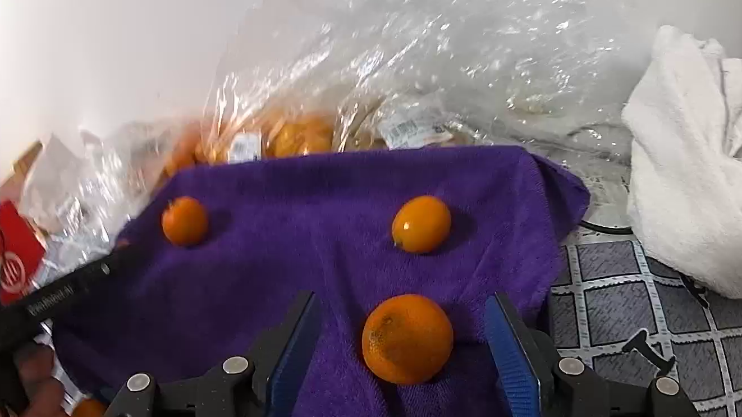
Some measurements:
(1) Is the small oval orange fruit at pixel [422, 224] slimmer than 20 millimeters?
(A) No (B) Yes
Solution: A
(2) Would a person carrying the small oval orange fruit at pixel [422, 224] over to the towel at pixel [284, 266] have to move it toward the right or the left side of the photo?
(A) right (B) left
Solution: B
